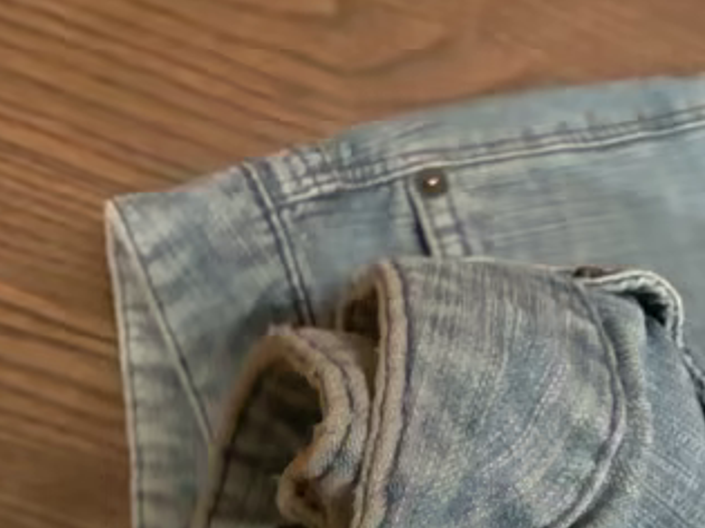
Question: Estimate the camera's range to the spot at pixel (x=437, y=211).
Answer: 22.2 cm

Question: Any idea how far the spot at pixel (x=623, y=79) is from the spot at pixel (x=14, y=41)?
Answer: 19.5 cm

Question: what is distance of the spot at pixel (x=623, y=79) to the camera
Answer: 24.8 cm

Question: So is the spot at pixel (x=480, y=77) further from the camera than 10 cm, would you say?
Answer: yes

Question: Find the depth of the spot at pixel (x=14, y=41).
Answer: 22.3 cm

